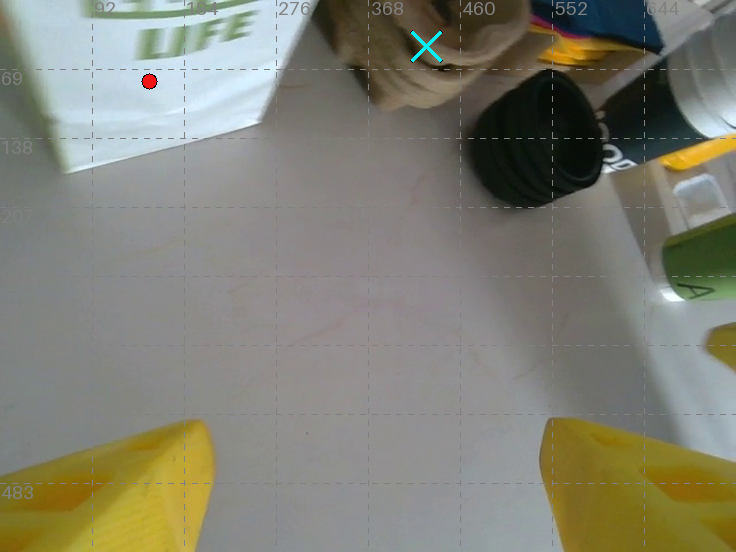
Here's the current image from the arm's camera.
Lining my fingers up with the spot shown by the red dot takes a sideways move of 9 cm to the left.
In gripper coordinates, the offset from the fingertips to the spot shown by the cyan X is 3 cm to the right, 8 cm up and 20 cm forward.
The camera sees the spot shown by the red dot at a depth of 18 cm.
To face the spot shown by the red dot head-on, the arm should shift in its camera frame up.
